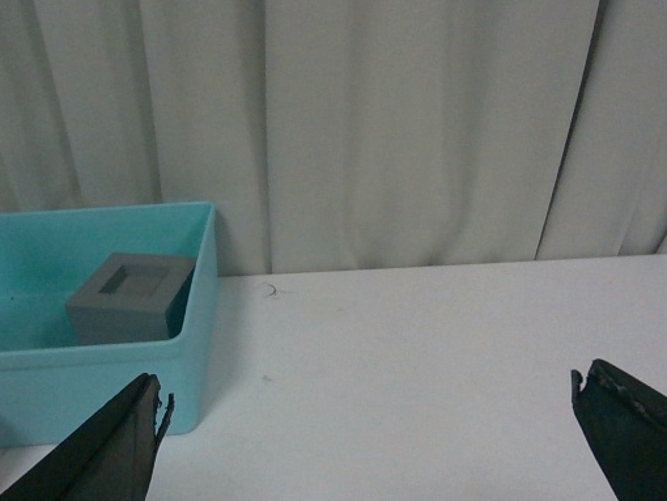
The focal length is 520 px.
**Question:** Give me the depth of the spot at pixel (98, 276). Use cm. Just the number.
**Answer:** 45.8

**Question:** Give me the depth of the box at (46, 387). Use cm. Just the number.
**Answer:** 36.5

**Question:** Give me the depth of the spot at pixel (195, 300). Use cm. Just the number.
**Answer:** 41.0

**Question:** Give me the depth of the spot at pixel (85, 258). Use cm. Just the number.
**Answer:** 56.7

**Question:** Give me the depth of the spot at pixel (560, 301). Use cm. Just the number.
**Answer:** 58.6

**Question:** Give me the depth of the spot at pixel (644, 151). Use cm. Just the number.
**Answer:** 57.3

